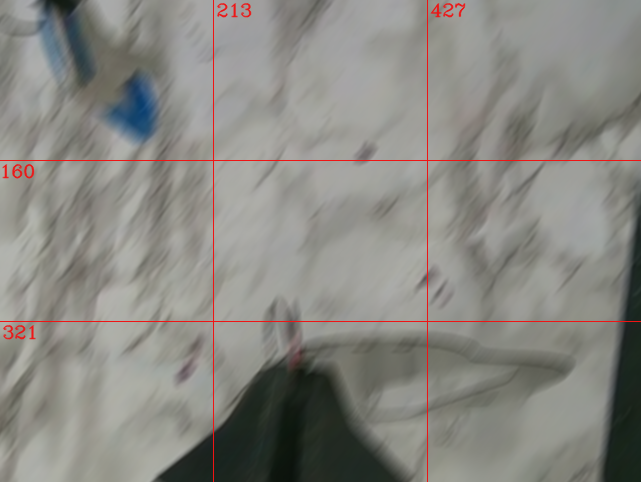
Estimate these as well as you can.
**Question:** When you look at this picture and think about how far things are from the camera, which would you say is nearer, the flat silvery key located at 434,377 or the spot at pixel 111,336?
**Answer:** the flat silvery key located at 434,377

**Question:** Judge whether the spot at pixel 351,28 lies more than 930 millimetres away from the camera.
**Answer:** no

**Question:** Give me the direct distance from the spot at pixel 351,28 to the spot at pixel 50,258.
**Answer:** approximately 222 millimetres

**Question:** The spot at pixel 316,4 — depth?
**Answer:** approximately 409 millimetres

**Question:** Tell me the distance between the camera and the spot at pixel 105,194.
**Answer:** approximately 398 millimetres

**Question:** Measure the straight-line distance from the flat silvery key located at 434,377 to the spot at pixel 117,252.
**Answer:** approximately 193 millimetres

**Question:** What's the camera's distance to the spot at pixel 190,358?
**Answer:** approximately 349 millimetres

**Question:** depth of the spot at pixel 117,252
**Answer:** approximately 383 millimetres

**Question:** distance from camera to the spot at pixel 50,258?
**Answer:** approximately 392 millimetres

